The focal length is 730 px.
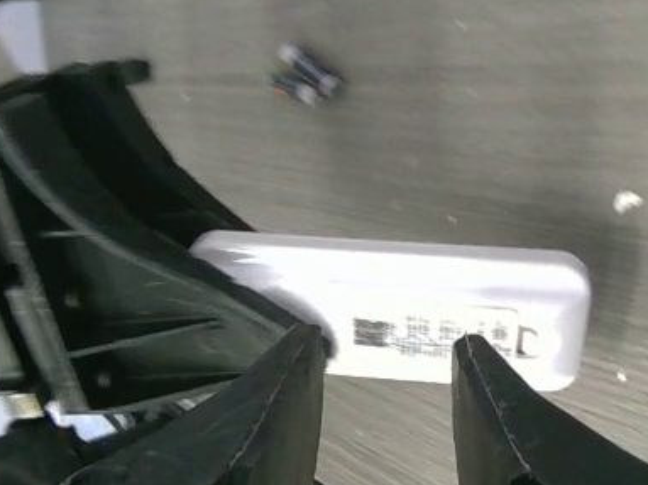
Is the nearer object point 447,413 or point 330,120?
point 447,413

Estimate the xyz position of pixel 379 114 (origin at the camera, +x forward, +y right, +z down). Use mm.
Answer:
(332, 26, -58)

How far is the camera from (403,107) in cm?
31.9

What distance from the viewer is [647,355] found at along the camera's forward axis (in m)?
0.240

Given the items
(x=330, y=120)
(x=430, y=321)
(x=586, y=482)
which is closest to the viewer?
(x=586, y=482)

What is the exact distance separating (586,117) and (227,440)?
0.200 meters

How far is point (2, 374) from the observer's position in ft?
0.780

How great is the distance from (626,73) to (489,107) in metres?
0.060

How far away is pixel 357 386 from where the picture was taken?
1.251ft

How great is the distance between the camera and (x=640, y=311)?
0.240 metres

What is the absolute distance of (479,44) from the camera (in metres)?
0.279

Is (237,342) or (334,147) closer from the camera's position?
(237,342)

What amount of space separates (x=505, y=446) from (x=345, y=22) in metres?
0.287

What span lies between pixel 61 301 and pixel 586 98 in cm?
18.2

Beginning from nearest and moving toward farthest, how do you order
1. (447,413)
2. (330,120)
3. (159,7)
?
(447,413)
(330,120)
(159,7)

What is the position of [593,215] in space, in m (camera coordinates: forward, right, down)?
(0.249, 0.095, -0.010)

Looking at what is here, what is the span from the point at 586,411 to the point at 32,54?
597 mm

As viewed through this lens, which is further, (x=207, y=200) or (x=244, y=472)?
(x=207, y=200)

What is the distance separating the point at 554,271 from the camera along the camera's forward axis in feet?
0.722

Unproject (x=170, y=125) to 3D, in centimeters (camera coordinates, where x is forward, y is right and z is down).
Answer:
(50.4, -10.1, -7.8)

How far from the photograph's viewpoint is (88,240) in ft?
0.752

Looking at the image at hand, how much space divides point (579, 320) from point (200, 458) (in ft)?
0.552

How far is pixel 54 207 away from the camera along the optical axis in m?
0.212
